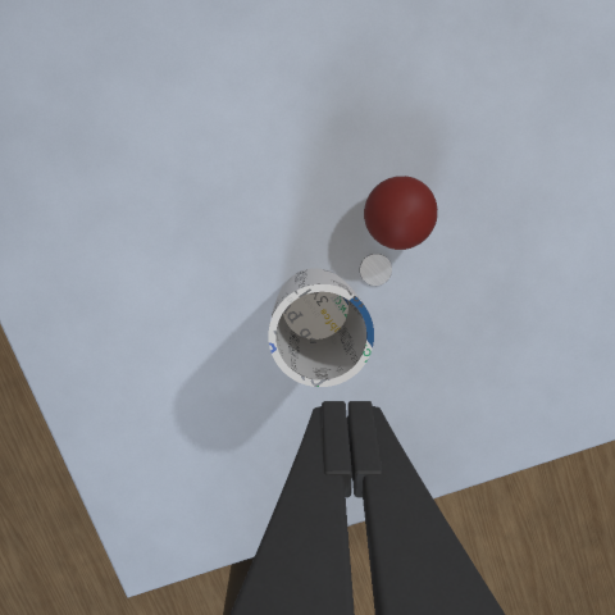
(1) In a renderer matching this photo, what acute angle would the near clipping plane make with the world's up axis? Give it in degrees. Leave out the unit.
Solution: 79
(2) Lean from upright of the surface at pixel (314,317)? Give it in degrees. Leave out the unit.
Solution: 90
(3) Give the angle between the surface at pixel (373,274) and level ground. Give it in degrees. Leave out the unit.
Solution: 0
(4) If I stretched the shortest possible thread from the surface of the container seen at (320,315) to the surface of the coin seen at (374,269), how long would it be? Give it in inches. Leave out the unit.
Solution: 0.4
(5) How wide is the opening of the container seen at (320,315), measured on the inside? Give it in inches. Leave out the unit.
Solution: 1.7
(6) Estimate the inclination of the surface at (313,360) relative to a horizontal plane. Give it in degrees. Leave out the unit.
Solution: 89
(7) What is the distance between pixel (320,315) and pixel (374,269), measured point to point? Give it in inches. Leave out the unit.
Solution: 1.6
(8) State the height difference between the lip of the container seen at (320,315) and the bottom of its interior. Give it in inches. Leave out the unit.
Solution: 2.7
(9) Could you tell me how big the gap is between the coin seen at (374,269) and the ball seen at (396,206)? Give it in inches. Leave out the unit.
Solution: 0.4
